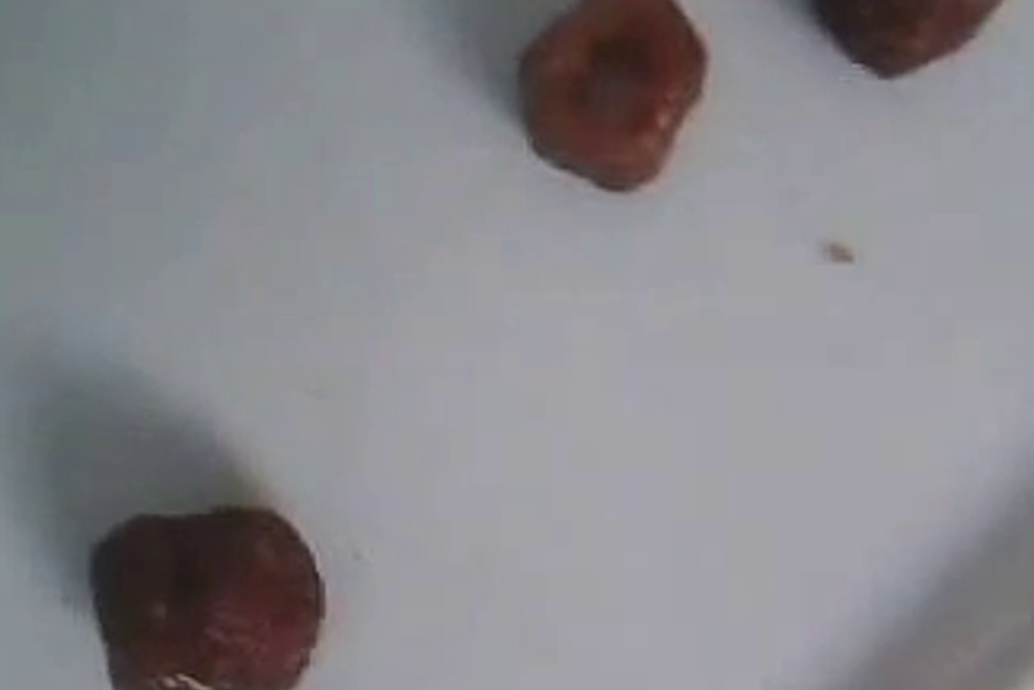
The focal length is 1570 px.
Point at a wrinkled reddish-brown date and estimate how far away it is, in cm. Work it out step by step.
Pixel: (209, 605)
Opposite edges: (96, 614), (322, 596)
Size in pixels = sqrt((322 - 96)^2 + (614 - 596)^2) = 227 px
True size: about 2.7 cm
Distance = focal length * true size / size in pixels = 1570 * 2.7 / 227 = 18.7 cm
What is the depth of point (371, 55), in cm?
20.5
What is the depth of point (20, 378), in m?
0.213
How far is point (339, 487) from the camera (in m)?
0.211
